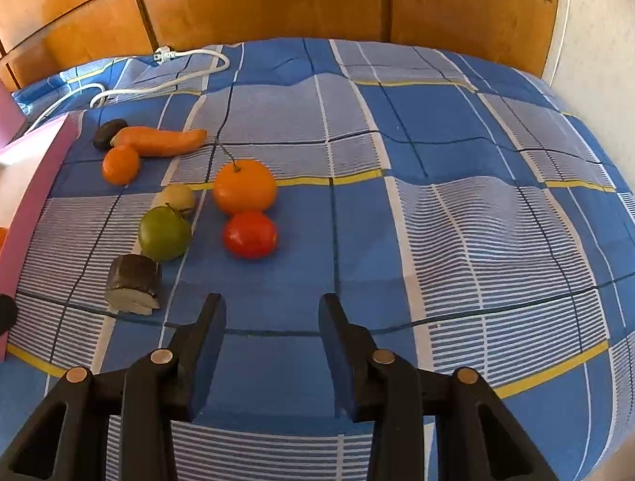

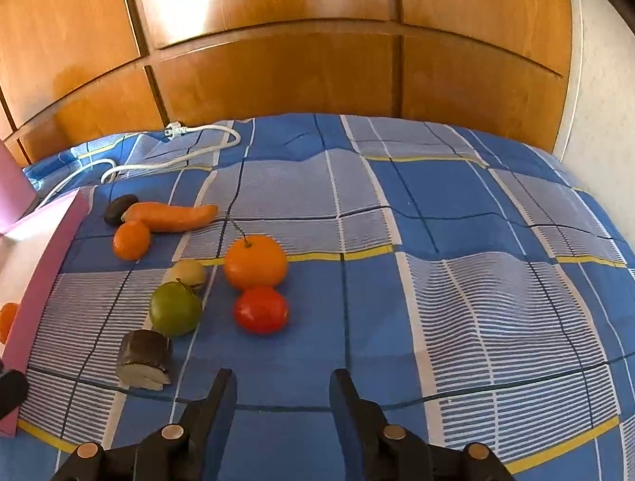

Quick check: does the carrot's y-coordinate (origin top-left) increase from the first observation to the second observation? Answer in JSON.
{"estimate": "yes"}
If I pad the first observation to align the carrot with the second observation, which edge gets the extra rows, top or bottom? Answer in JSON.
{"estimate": "top"}
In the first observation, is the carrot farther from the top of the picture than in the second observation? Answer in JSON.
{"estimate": "no"}
